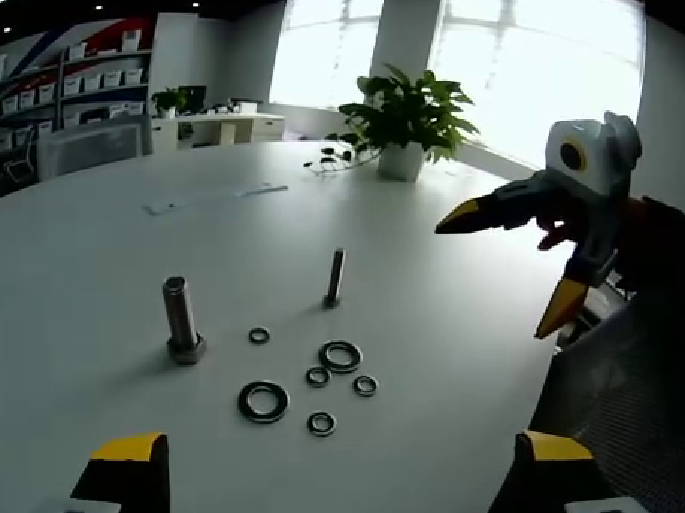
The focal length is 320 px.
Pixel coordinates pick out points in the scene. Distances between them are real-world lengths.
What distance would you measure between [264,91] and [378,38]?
2.014 meters

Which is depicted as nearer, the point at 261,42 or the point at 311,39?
the point at 311,39

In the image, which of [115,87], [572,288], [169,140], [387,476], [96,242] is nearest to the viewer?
[387,476]

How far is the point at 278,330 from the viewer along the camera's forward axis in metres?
0.276

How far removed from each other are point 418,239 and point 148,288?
43.8 cm

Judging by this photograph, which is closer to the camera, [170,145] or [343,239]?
[343,239]

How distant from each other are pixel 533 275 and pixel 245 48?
5.378 m

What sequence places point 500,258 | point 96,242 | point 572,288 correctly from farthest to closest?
point 500,258 > point 96,242 > point 572,288

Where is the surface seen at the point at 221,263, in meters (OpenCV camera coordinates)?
(-0.146, 0.005, 0.364)

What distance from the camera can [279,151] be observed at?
3.694 ft

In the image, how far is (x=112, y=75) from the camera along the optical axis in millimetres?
2977

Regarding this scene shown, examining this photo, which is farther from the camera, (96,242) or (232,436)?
(96,242)

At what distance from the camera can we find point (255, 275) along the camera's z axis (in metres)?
0.353

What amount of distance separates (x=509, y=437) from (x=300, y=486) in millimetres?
176

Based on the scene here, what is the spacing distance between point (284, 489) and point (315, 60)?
443.4cm

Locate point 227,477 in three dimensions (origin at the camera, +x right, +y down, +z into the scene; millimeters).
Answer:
(-69, 130, 145)

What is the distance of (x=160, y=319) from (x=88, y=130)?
1.132 m

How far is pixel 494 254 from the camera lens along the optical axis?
0.587 m

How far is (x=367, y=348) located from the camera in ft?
0.912

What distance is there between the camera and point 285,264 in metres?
0.385

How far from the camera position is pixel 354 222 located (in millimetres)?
566

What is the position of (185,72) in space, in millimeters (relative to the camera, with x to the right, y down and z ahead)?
(-2449, -3110, 4061)

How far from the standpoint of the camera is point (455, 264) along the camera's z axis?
1.615ft
